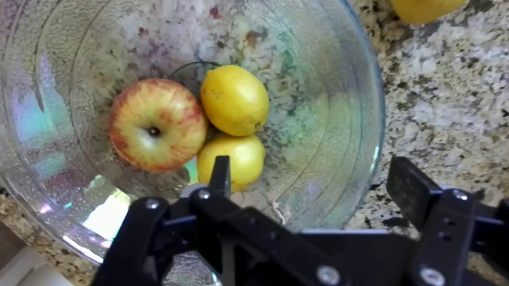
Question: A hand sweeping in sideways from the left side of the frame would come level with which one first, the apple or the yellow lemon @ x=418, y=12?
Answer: the apple

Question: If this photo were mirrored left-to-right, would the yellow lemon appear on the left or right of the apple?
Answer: left

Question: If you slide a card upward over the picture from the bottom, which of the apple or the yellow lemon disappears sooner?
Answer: the apple

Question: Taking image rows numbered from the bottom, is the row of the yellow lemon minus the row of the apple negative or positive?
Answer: positive

